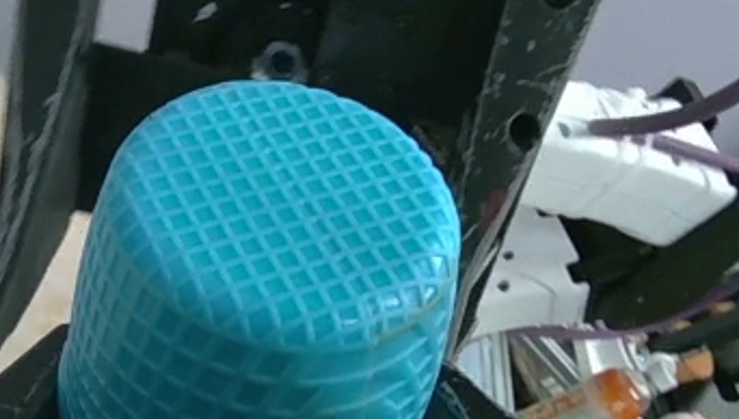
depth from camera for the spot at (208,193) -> About 99 mm.
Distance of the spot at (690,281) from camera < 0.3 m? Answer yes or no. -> No.
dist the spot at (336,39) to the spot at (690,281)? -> About 362 mm.
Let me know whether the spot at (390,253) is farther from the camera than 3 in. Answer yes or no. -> Yes.
